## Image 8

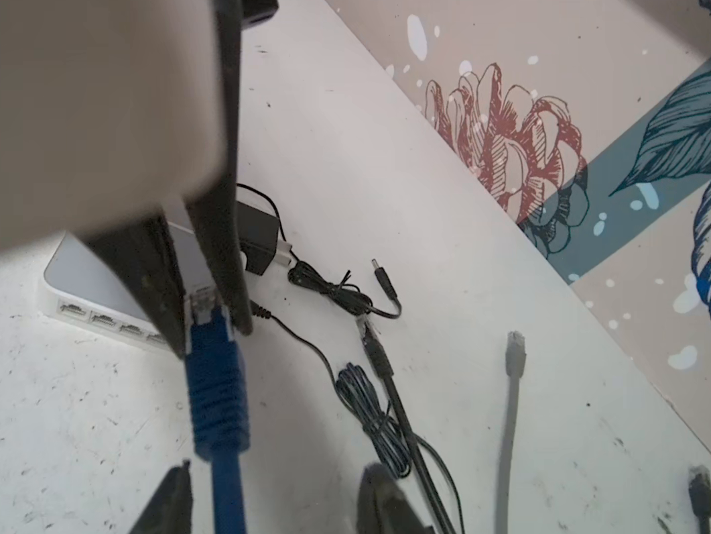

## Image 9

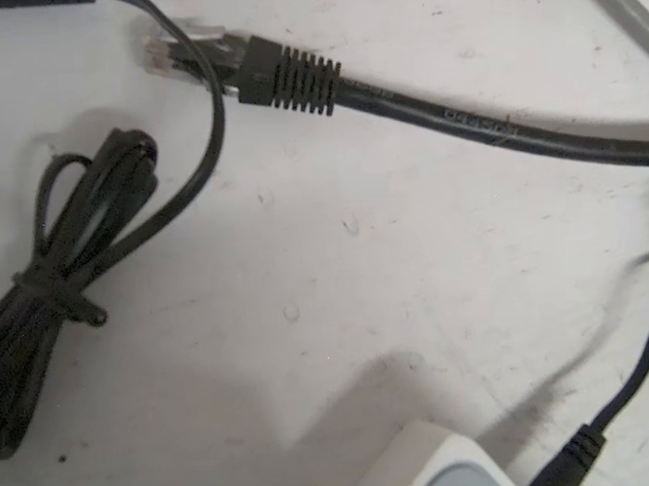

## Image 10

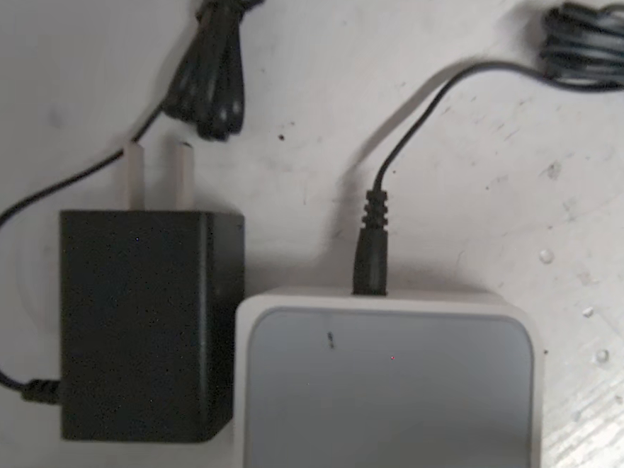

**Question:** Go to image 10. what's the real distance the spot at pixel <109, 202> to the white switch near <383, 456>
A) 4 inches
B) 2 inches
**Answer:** A) 4 inches

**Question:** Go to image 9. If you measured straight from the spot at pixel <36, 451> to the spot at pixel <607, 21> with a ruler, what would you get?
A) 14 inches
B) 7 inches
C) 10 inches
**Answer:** B) 7 inches

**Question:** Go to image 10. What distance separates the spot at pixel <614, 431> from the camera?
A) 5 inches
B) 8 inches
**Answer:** A) 5 inches

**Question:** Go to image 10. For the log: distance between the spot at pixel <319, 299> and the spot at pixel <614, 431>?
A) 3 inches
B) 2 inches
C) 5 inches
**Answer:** A) 3 inches

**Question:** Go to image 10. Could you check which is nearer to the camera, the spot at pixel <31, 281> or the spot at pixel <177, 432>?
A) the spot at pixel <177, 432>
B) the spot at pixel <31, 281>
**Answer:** A) the spot at pixel <177, 432>

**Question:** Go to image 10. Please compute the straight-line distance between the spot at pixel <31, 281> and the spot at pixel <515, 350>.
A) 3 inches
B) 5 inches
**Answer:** B) 5 inches

